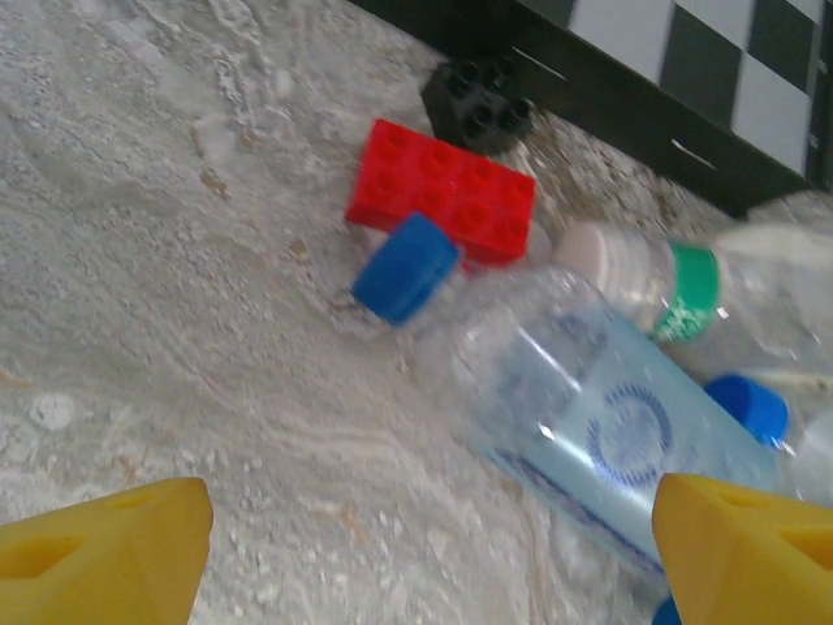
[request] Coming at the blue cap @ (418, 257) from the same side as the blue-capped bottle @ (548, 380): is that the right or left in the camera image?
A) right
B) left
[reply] A
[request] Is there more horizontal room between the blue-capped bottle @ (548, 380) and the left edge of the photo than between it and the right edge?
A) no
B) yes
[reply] B
